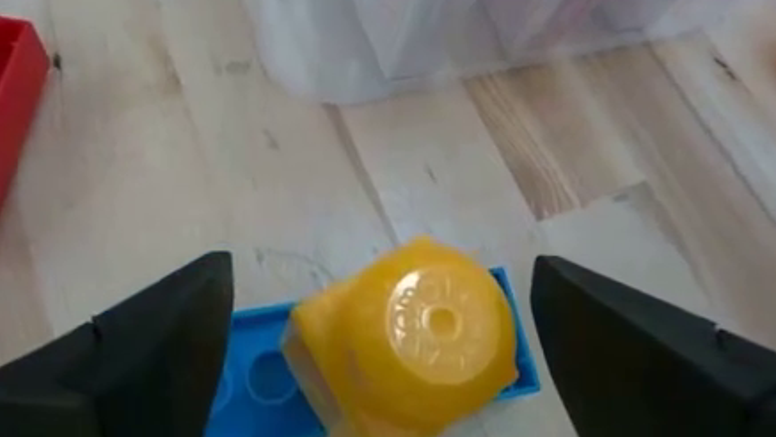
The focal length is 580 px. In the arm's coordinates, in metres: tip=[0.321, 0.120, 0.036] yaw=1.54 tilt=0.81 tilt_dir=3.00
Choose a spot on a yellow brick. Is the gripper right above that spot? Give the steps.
Yellow brick: at (411, 334)
Going straight down, the gripper lands at: (386, 276)
Offset right in the image: about -0.001 m
Offset up in the image: about -0.014 m
Image right, in the arm's axes = (cos(yaw), sin(yaw)) = (cos(1.54), sin(1.54)) = (0.031, 1.000)
Image up, in the arm's axes = (-sin(yaw), cos(yaw)) = (-1.000, 0.031)
Move = offset right * image right + offset up * image up = -0.001 * (0.031, 1.000) + (-0.014) * (-1.000, 0.031) = (0.014, -0.001) m
New position = tip + move = (0.321, 0.120) + (0.014, -0.001) = (0.335, 0.119) m
Length of the move = sqrt(0.014^2 + (-0.001)^2) = 0.014 m
Lined up (within 0.02 m)? 0.014 < 0.02, so yes
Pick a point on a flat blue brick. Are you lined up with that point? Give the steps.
Flat blue brick: at (260, 388)
Going straight down, the gripper lands at: (386, 276)
Offset right in the image: about -0.023 m
Offset up in the image: about -0.016 m
Image right, in the arm's axes = (cos(yaw), sin(yaw)) = (cos(1.54), sin(1.54)) = (0.031, 1.000)
Image up, in the arm's axes = (-sin(yaw), cos(yaw)) = (-1.000, 0.031)
Move = offset right * image right + offset up * image up = -0.023 * (0.031, 1.000) + (-0.016) * (-1.000, 0.031) = (0.015, -0.023) m
New position = tip + move = (0.321, 0.120) + (0.015, -0.023) = (0.336, 0.097) m
Length of the move = sqrt(0.015^2 + (-0.023)^2) = 0.027 m
Lined up (within 0.02 m)? 0.027 >= 0.02, so no
